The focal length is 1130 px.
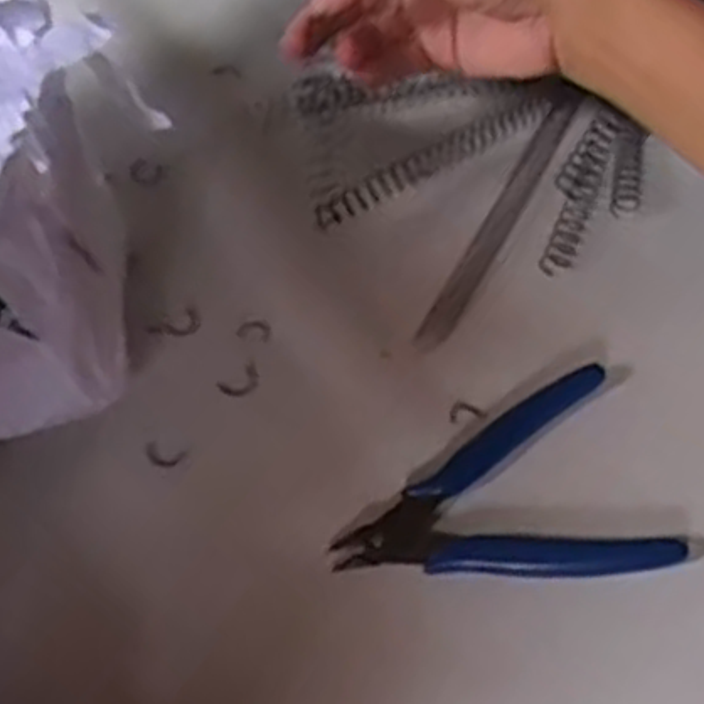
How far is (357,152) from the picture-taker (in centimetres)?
54.2

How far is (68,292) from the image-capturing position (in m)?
0.410

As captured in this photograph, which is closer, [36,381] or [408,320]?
[36,381]

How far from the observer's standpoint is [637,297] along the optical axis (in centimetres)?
46.3

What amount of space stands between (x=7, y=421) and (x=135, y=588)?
0.077 m

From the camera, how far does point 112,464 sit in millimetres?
453

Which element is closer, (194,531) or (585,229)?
(194,531)

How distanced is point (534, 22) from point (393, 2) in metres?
0.068

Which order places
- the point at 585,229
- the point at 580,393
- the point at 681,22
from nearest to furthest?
the point at 681,22
the point at 580,393
the point at 585,229

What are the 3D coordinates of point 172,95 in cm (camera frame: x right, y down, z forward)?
(-8.9, -12.9, 56.7)

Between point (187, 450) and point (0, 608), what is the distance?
0.281 ft

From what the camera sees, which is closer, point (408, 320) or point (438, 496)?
point (438, 496)

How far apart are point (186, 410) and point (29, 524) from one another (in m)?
0.071

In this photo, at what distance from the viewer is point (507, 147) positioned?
1.710 feet

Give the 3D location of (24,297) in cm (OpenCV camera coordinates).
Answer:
(-11.0, -1.9, 39.3)

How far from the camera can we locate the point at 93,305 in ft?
1.414

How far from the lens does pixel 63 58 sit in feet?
1.305

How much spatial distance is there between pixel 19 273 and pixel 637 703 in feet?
0.825

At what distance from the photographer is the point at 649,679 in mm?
377

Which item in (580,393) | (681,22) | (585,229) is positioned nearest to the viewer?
(681,22)

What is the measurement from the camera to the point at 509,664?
384 millimetres

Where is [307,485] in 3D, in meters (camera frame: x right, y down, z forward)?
(-0.016, 0.050, 0.434)

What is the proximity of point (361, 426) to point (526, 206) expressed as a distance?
128 mm
